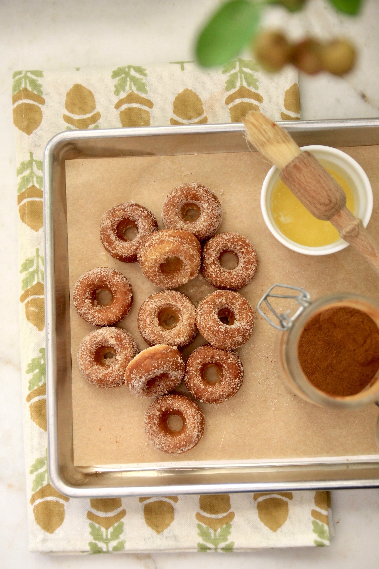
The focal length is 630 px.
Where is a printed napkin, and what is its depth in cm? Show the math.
Position in the image: (135, 109)
Endpoints: (118, 69), (155, 550)
Apparent size = sqrt((155 - 118)^2 + (550 - 69)^2) = 482 px
True size: about 44.1 cm
Depth = focal length * true size / apparent size = 630 * 44.1 / 482 = 57.6 cm
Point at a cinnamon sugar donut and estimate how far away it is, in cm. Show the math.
Position in the image: (170, 258)
Endpoints: (139, 264), (201, 251)
Apparent size = sqrt((201 - 139)^2 + (264 - 251)^2) = 63 px
True size: about 5.4 cm
Depth = focal length * true size / apparent size = 630 * 5.4 / 63 = 54.0 cm
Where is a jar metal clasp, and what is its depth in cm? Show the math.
Position in the image: (286, 315)
Endpoints: (263, 317), (308, 292)
Apparent size = sqrt((308 - 263)^2 + (317 - 292)^2) = 51 px
True size: about 3.9 cm
Depth = focal length * true size / apparent size = 630 * 3.9 / 51 = 48.2 cm
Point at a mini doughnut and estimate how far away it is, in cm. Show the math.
Position in the image: (222, 369)
Endpoints: (185, 370), (243, 378)
Apparent size = sqrt((243 - 185)^2 + (378 - 370)^2) = 59 px
True size: about 5.0 cm
Depth = focal length * true size / apparent size = 630 * 5.0 / 59 = 53.4 cm
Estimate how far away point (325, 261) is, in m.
0.556
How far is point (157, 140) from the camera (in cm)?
55.3
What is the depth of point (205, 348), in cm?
54.8
